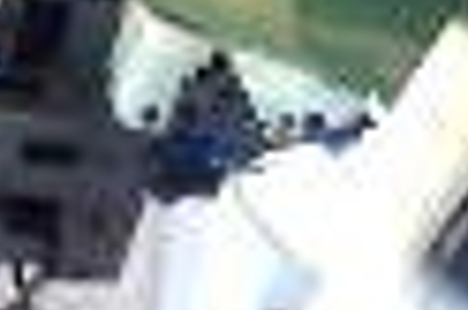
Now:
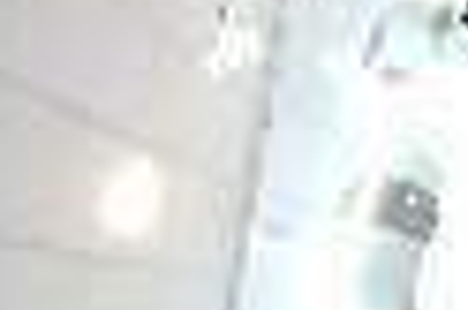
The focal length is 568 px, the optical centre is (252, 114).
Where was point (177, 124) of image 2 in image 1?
hidden
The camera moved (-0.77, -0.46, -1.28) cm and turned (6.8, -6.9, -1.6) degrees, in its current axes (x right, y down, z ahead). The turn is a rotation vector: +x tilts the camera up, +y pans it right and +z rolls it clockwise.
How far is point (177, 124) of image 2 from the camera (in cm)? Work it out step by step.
Same point in image 1: hidden, so can't triangulate
Depth ≈ 260.7 cm
